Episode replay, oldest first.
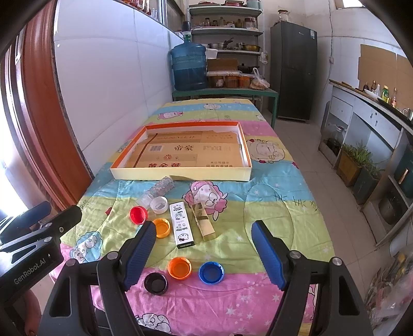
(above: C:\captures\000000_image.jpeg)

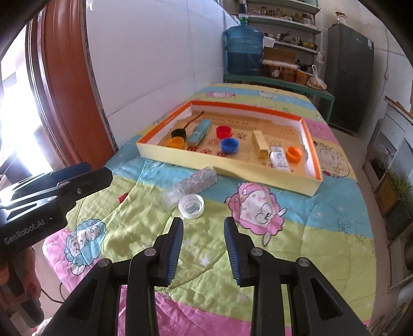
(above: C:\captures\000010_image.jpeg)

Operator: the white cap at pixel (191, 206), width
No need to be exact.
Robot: Around 0.03 metres across.
